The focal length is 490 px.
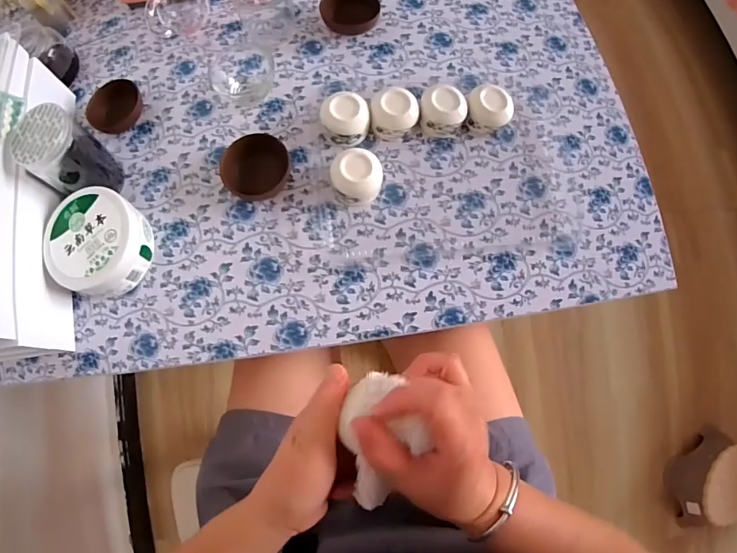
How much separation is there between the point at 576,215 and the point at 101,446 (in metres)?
0.872

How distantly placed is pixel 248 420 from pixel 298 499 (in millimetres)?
191

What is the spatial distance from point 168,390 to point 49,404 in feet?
1.044

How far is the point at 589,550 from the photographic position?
0.271m

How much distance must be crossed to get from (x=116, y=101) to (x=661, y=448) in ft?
4.090

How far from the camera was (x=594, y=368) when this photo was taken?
0.995 metres

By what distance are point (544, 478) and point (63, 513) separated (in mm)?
717

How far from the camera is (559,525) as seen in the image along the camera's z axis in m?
0.280

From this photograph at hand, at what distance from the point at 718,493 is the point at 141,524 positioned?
131.8cm

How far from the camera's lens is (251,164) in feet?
1.353

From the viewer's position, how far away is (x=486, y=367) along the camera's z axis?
0.440 meters

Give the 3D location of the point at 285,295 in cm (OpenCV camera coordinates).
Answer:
(-7.1, 1.6, 41.4)

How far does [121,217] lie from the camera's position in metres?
0.370

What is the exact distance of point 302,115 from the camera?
450mm

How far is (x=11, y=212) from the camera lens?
32.7cm

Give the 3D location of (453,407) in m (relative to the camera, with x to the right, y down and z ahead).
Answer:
(0.044, 0.066, 0.240)

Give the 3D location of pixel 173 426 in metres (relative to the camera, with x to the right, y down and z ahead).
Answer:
(-0.424, 0.328, 0.970)

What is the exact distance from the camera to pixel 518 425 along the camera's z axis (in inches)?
16.34
